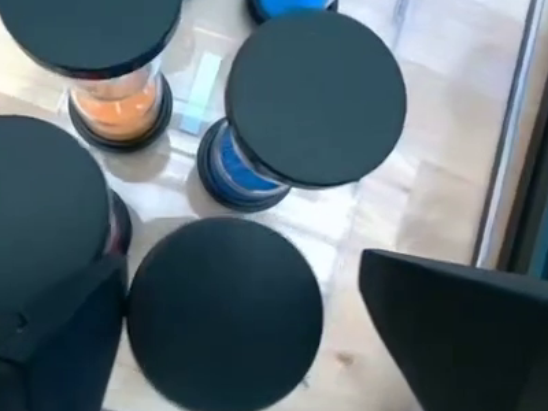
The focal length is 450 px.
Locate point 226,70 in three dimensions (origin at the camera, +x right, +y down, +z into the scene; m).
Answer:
(-0.023, -0.066, 0.214)

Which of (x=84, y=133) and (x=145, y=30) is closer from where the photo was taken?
(x=145, y=30)

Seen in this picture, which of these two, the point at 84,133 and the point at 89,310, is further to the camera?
the point at 84,133

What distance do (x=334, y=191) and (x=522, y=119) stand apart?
11.1 centimetres

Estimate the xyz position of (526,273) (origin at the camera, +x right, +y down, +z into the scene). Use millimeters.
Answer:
(115, 31, 225)

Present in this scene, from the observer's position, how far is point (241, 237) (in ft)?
0.316

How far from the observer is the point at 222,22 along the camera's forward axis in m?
0.216

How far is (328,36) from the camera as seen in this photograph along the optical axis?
11.4 cm

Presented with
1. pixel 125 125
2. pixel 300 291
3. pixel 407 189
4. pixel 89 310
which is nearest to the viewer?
pixel 89 310

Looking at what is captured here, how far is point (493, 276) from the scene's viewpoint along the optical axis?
8.5 centimetres

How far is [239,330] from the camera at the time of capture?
9.3 cm

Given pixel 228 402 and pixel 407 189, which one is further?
pixel 407 189

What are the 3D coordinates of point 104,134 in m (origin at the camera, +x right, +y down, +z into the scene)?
(-0.072, -0.030, 0.182)

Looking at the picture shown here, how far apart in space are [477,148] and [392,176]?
0.049 m

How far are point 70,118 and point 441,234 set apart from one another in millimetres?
189

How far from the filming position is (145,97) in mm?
162

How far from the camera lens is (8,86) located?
0.190 meters

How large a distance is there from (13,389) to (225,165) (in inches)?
5.28

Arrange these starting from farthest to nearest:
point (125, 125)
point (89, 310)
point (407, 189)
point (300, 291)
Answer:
1. point (407, 189)
2. point (125, 125)
3. point (300, 291)
4. point (89, 310)

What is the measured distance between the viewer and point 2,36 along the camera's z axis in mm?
191

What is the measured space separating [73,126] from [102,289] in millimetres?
138

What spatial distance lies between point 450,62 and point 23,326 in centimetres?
24.2

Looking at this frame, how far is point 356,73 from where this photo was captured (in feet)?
0.375
